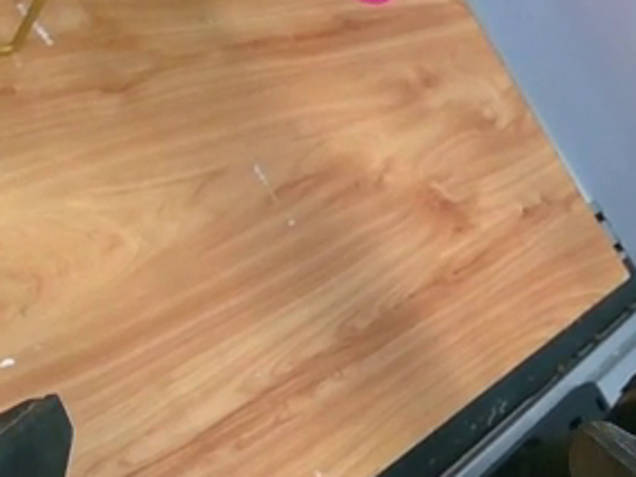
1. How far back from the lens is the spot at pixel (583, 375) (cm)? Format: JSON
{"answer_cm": 60.6}
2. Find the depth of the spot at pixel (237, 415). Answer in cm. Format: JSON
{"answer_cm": 42.7}
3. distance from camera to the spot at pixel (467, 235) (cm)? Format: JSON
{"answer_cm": 59.4}
